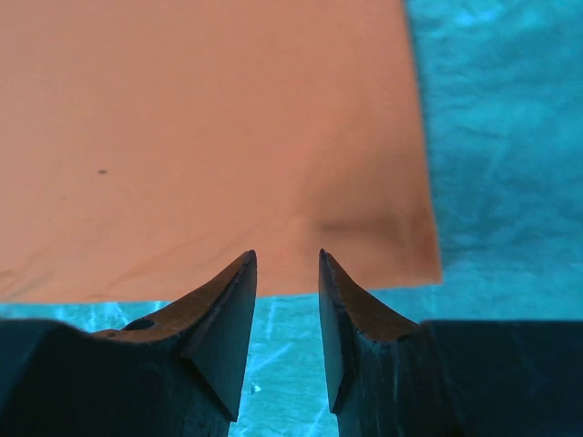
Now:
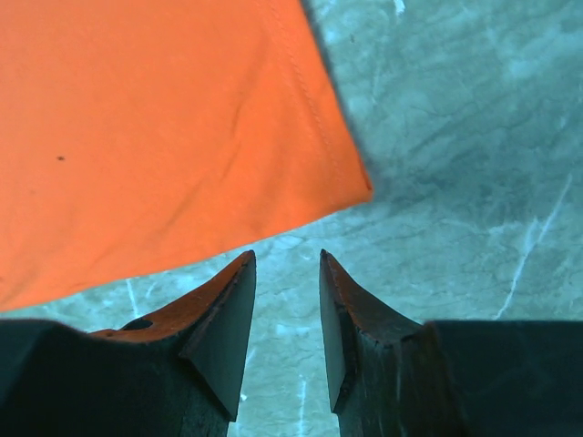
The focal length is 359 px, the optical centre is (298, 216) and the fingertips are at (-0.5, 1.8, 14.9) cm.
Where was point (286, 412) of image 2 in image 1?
[301, 413]
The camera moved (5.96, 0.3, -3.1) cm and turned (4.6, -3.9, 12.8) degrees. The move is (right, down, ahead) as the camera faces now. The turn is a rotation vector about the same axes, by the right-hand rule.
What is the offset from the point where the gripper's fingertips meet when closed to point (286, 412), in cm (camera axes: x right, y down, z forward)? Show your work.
In image 1: (301, 413)
Lens distortion: small
With the camera's turn undone = (301, 413) rotated by (-4.6, 3.9, -12.8) degrees = (376, 445)
Shift in x = 376 - 286 = 90 px
Pixels from centre = 376 - 298 = 78 px
Depth = (focal length · move right - pixels from centre · move ahead) / shift = (359 · 5.96 - 78 · (-3.1)) / 90 = (2139.64 - (-241.8)) / 90 = 2381.44 / 90 = 26.5 cm
Right of the camera ≈ -0.9 cm
Down from the camera ≈ 14.7 cm
From the fingertips = (right, down, depth) - fingertips = (-0.9, 14.7, 26.5) - (-0.5, 1.8, 14.9) = (-0.4, 12.9, 11.6) cm
Would closing now pinch that exact spot? no
